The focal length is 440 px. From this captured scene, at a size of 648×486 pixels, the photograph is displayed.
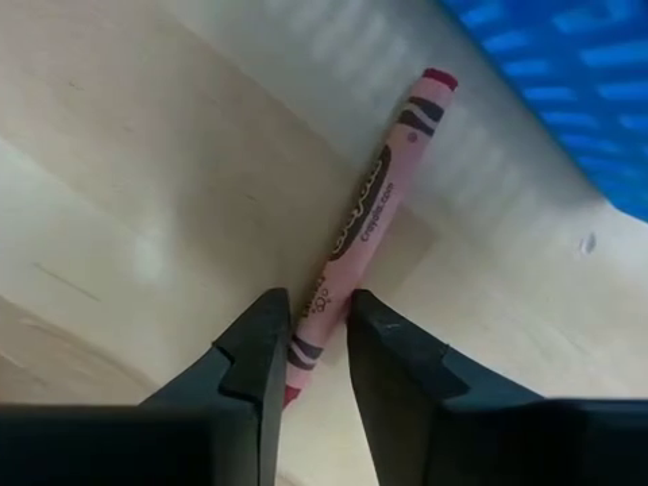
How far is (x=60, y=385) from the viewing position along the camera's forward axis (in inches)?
3.73

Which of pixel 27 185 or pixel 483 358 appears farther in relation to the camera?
pixel 483 358

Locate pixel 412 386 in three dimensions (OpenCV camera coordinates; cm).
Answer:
(1.4, 2.2, 7.0)

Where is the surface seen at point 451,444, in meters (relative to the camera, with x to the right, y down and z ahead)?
(0.017, 0.027, 0.060)

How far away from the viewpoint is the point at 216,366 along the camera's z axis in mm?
67

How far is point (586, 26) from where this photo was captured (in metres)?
0.068

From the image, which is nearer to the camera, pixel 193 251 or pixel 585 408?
pixel 585 408

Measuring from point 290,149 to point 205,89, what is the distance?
0.070ft

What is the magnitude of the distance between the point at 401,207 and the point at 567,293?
0.049 meters

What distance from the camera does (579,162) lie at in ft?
0.348

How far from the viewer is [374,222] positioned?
0.329 ft

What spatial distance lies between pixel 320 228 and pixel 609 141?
59 millimetres

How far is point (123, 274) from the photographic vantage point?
3.65 inches

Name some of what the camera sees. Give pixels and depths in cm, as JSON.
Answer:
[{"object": "red crayon", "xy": [365, 235], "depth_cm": 10.0}, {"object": "blue bin", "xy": [609, 95], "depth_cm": 7.7}, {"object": "desk", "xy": [30, 203], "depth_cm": 8.6}]

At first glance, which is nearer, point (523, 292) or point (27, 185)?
point (27, 185)

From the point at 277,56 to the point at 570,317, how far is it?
95 millimetres

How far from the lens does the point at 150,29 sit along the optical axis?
0.084m

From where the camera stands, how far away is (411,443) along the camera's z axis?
72 mm
